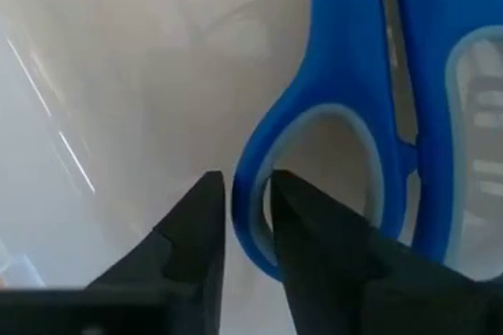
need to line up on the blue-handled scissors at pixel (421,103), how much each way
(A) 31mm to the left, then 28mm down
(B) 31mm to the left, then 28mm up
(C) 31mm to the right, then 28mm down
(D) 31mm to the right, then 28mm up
(D)

